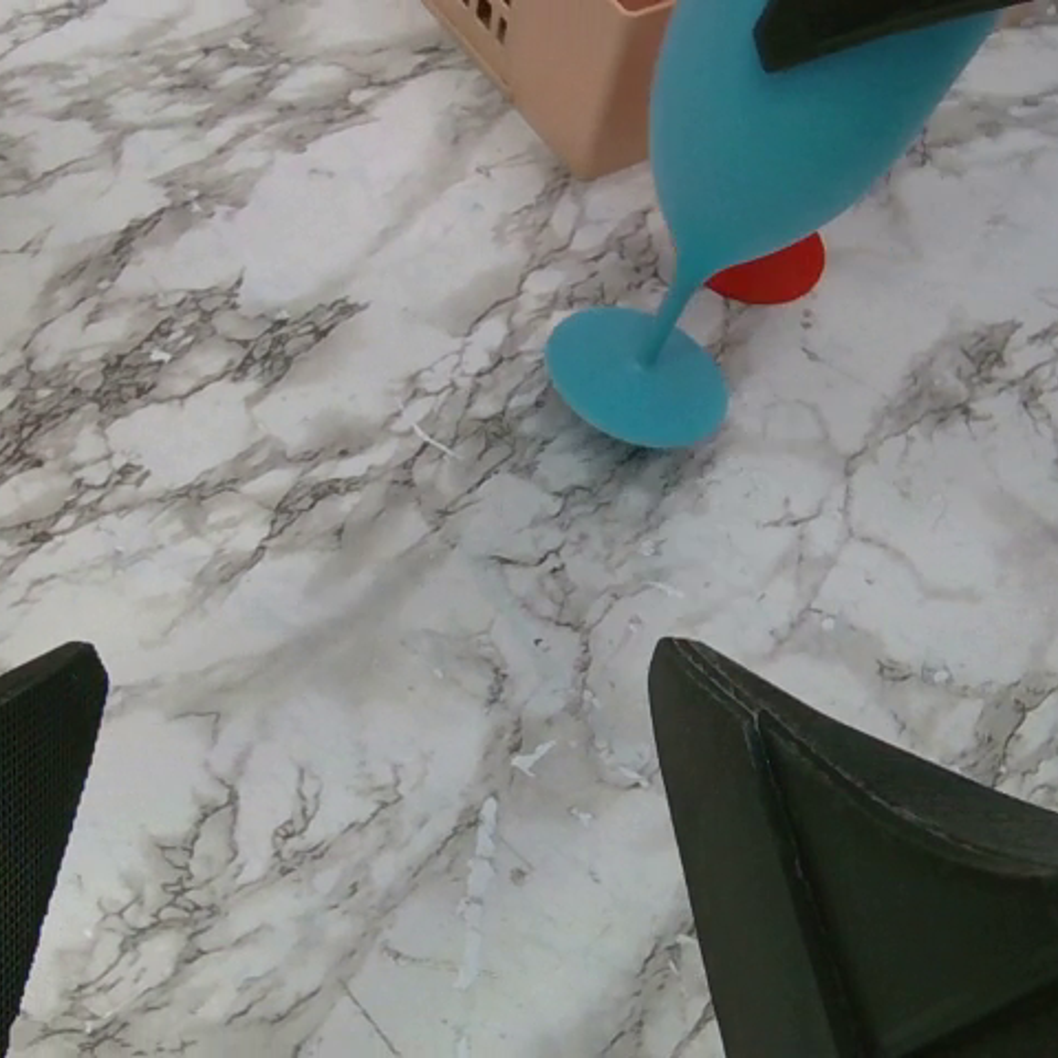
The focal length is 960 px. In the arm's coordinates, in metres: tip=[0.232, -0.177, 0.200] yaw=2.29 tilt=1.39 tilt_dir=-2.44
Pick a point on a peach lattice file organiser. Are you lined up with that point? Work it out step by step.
Peach lattice file organiser: at (565, 49)
Going straight down, the gripper lands at: (355, 881)
Error right in the picture ≈ 0.086 m
Error up in the picture ≈ 0.352 m
Picture right, in the arm's axes = (cos(yaw), sin(yaw)) = (cos(2.29), sin(2.29)) = (-0.659, 0.752)
Picture up, in the arm's axes = (-sin(yaw), cos(yaw)) = (-0.752, -0.659)
Move = error right × picture right + error up × picture up = 0.086 × (-0.659, 0.752) + 0.352 × (-0.752, -0.659) = (-0.321, -0.167) m
New position = tip + move = (0.232, -0.177) + (-0.321, -0.167) = (-0.089, -0.344) m
Distance to move = √((-0.321)² + (-0.167)²) = 0.362 m
Lined up (within 0.02 m)? 0.362 ≥ 0.02, so no
